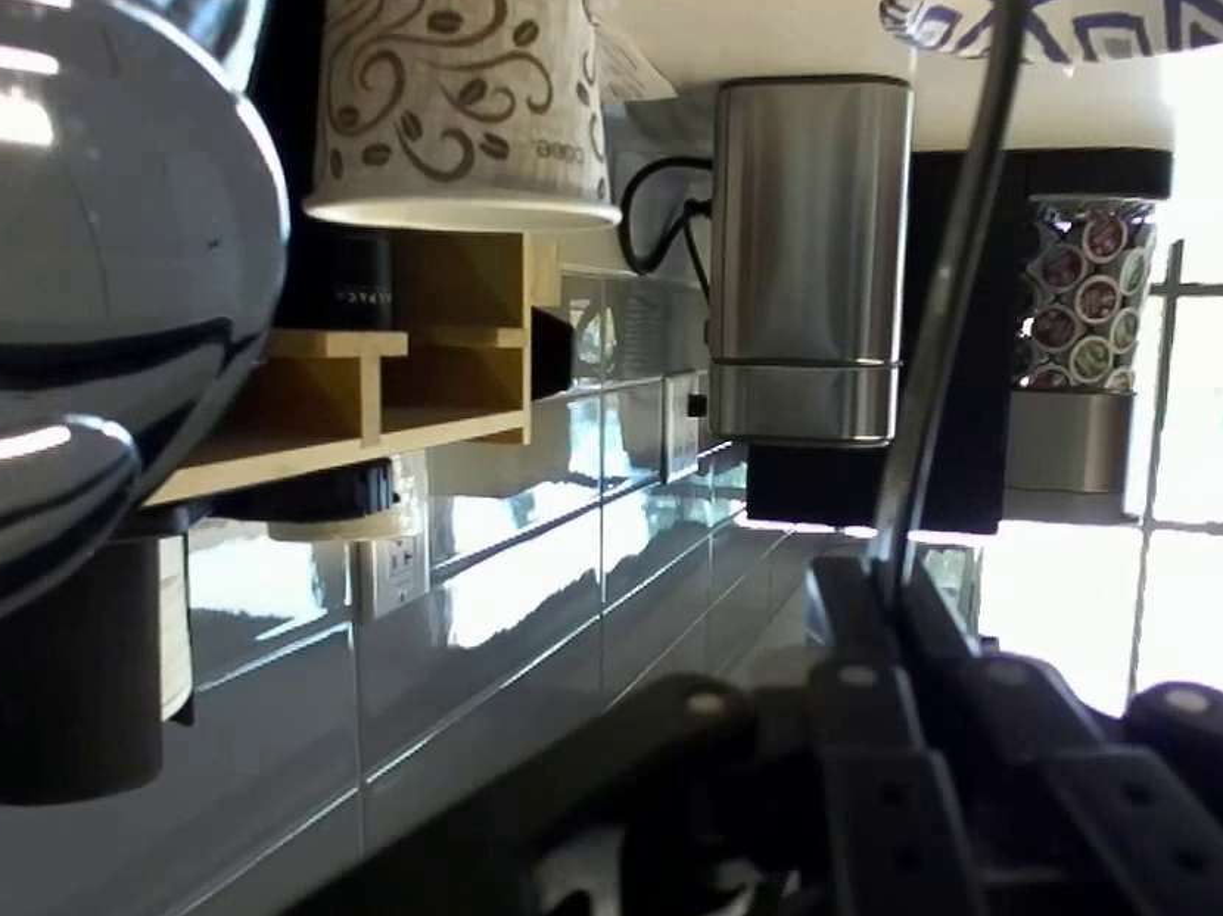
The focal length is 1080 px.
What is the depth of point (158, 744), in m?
0.324
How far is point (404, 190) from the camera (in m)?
0.272
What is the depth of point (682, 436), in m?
1.220
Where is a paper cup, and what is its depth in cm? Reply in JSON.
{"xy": [460, 94], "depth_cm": 26.9}
